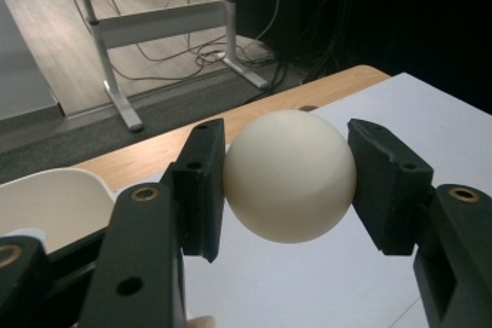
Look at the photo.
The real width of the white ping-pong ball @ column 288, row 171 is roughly 2 inches.
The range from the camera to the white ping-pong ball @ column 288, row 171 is 4 inches.
